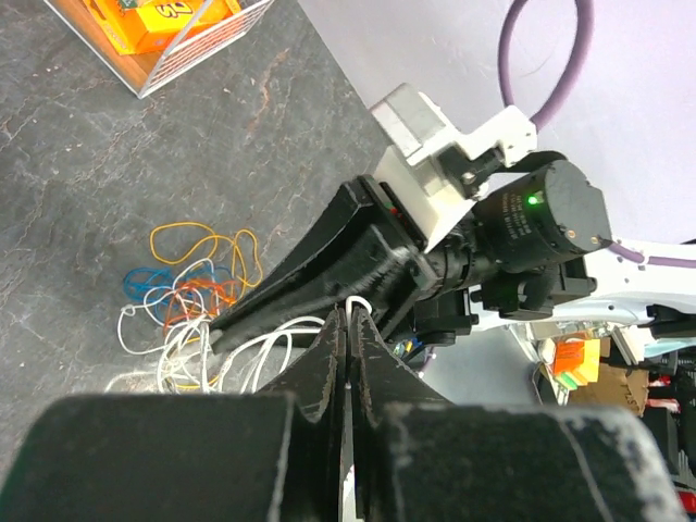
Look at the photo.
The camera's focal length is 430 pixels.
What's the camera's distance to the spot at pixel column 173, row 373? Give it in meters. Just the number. 0.393
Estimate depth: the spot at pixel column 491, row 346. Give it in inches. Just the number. 31.7
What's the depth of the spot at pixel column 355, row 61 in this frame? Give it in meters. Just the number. 0.703
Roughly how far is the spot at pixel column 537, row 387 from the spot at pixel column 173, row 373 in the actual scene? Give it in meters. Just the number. 0.743
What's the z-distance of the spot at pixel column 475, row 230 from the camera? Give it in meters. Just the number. 0.275
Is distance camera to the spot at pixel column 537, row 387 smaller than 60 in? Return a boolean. True
